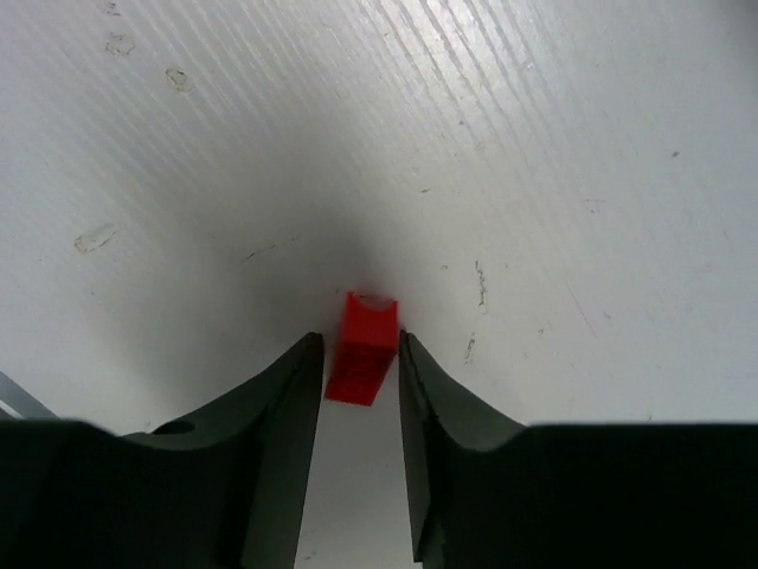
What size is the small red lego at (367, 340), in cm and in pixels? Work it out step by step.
True size ~ 3.6 cm
Opposite edges: (354, 403), (376, 299)
Size in pixels = sqrt((376 - 354)**2 + (403 - 299)**2) = 106 px
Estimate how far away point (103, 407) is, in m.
0.155
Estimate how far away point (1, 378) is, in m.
0.148
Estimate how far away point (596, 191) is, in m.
0.135
